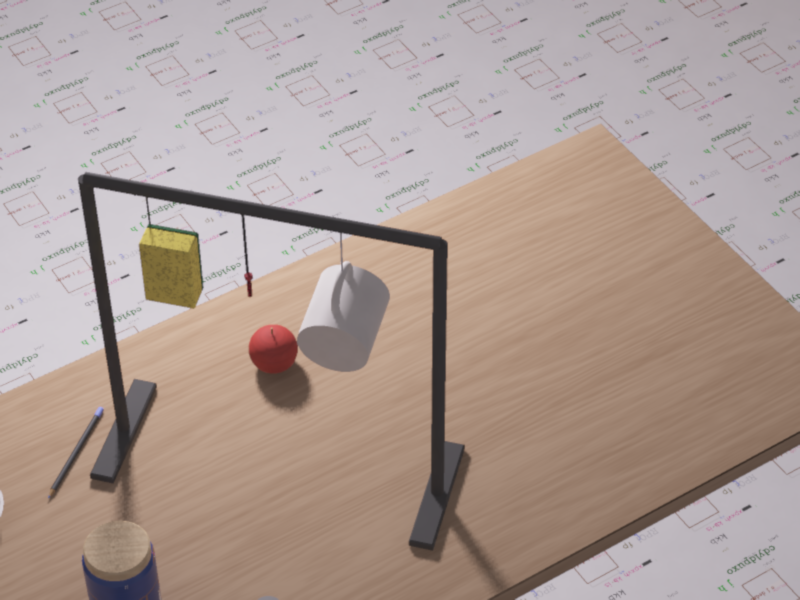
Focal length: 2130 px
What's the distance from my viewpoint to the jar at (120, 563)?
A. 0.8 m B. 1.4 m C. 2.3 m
C.
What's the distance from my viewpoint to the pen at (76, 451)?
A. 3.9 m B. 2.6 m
B.
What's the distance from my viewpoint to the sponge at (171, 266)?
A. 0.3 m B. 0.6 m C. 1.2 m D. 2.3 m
D.
